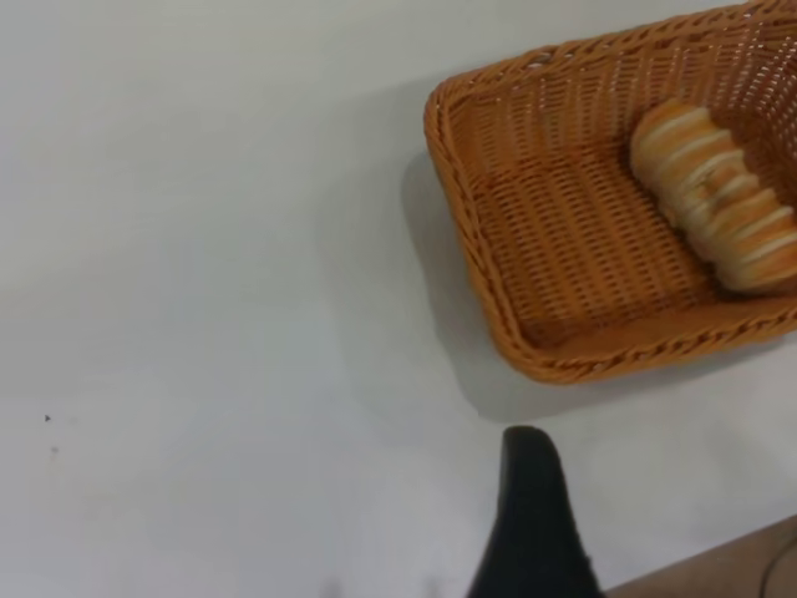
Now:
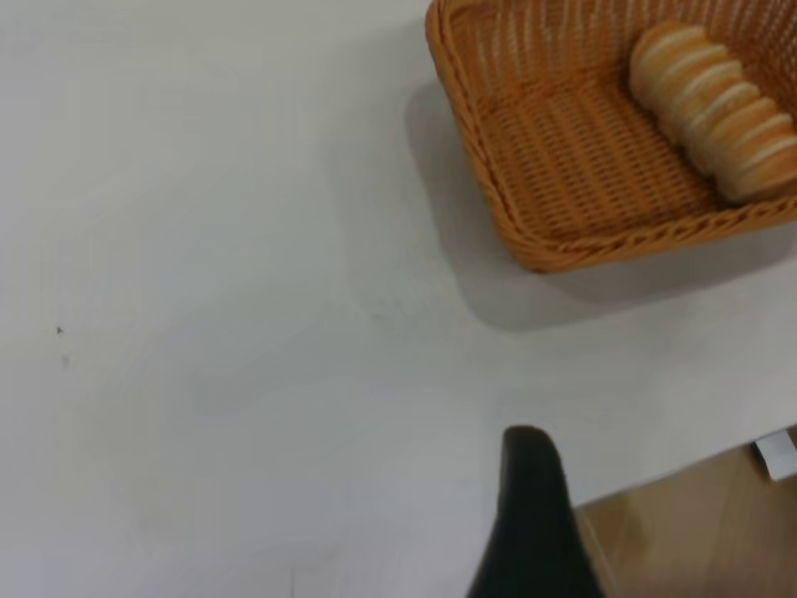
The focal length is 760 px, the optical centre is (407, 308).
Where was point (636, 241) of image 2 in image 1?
[636, 355]
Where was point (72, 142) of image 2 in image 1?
[58, 218]
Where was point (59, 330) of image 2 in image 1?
[46, 423]
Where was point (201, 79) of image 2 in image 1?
[191, 148]
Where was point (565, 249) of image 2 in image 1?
[563, 365]
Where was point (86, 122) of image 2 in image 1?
[72, 196]
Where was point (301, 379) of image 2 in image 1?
[294, 475]
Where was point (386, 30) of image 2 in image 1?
[382, 96]
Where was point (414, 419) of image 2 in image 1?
[407, 518]
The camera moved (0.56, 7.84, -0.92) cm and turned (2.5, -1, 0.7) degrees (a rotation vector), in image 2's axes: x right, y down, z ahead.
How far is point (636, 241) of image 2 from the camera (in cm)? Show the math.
In image 1: (636, 355)
Lens distortion: small
With the camera's turn undone = (636, 355) rotated by (-2.5, 1, -0.7) degrees = (652, 386)
Shift in y = 386 - 241 = 145 px
Pixels from centre = 386 - 308 = 78 px
Depth = (focal length * move down - pixels from centre * move ahead) / shift = (760 * 7.84 - 78 * (-0.92)) / 145 = (5958.4 - (-71.76)) / 145 = 6030.16 / 145 = 41.6 cm
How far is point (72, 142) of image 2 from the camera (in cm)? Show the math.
In image 1: (58, 218)
Lens distortion: small
With the camera's turn undone = (58, 218) rotated by (-2.5, 1, -0.7) degrees = (74, 256)
Shift in y = 256 - 142 = 114 px
Pixels from centre = 256 - 308 = -52 px
Depth = (focal length * move down - pixels from centre * move ahead) / shift = (760 * 7.84 - (-52) * (-0.92)) / 114 = (5958.4 - 47.84) / 114 = 5910.56 / 114 = 51.8 cm
